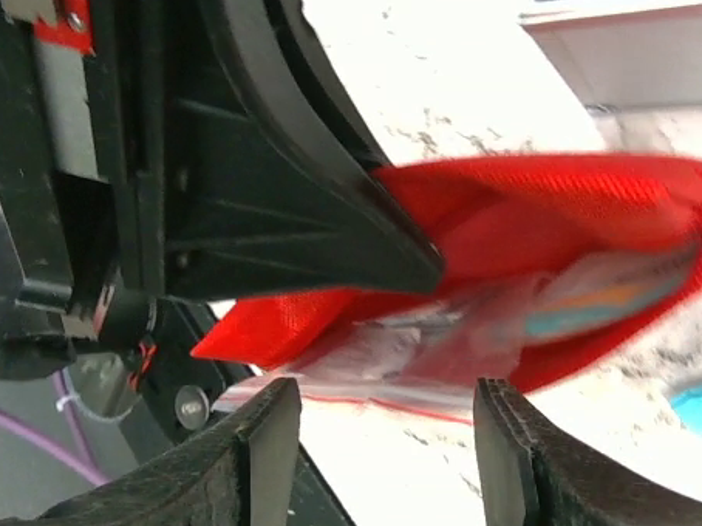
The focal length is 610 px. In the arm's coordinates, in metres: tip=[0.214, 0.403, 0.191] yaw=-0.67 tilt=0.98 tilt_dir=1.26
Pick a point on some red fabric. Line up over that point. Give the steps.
Red fabric: at (506, 217)
Where the gripper would land: (453, 374)
Offset right in the picture ≈ 0.021 m
Offset up in the picture ≈ 0.045 m
Picture right, in the arm's axes = (cos(yaw), sin(yaw)) = (cos(-0.67), sin(-0.67)) = (0.784, -0.621)
Picture up, in the arm's axes = (-sin(yaw), cos(yaw)) = (0.621, 0.784)
Move = offset right · picture right + offset up · picture up = 0.021 · (0.784, -0.621) + 0.045 · (0.621, 0.784) = (0.044, 0.022) m
Goal = tip + move = (0.214, 0.403) + (0.044, 0.022) = (0.258, 0.425) m
Length of the move = √(0.044² + 0.022²) = 0.049 m
Lined up to begin with (within 0.02 m)? 0.049 ≥ 0.02, so no
